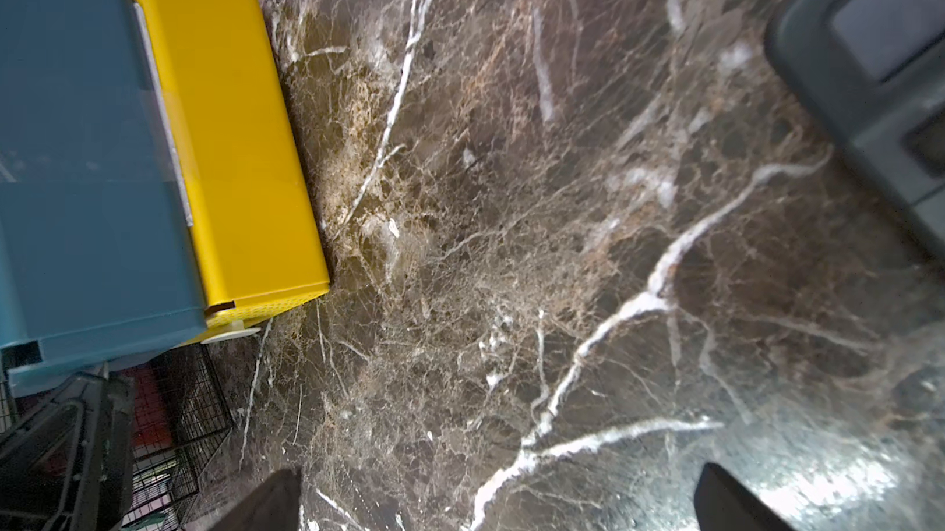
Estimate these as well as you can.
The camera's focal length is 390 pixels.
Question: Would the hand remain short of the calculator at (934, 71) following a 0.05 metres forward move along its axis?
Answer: nope

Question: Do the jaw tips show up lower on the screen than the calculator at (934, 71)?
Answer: yep

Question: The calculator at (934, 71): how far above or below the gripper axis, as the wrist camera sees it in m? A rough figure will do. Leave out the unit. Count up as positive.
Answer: 0.09

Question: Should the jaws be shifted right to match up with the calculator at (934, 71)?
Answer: yep

